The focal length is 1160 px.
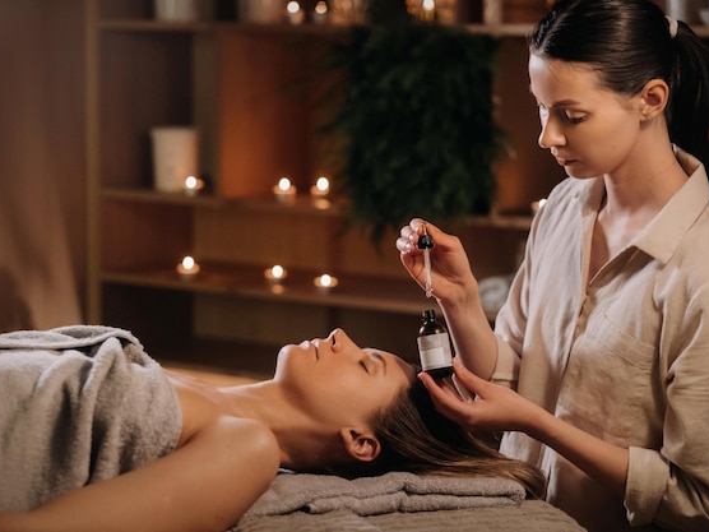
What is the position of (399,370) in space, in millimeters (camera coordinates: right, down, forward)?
(77, 178, 1961)

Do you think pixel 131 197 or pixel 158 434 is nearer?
pixel 158 434

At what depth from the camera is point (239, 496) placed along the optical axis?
1609mm

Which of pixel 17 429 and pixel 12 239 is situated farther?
pixel 12 239

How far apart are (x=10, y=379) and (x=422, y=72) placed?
2001 millimetres

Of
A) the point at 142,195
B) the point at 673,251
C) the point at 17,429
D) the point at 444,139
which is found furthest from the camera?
the point at 142,195

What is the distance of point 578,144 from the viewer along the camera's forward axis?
1.85 meters

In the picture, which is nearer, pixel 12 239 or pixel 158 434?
pixel 158 434

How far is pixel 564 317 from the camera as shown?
2.06 metres

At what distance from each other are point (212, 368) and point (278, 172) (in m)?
0.74

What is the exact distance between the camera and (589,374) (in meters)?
1.98

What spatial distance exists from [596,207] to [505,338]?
328 mm

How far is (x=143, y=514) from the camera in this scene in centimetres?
150

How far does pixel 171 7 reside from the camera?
13.0 ft

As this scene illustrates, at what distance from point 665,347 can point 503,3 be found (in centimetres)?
191

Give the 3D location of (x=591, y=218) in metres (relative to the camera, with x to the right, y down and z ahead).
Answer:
(0.43, -0.08, 2.08)

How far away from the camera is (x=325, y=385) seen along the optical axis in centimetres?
191

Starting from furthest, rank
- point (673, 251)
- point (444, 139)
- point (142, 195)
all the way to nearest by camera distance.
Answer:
point (142, 195)
point (444, 139)
point (673, 251)

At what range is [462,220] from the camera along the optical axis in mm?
3467

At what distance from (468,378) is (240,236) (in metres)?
2.61

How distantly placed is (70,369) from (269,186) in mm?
2488

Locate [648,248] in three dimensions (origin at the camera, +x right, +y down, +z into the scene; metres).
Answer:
(0.48, -0.03, 1.88)

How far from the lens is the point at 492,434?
7.24ft
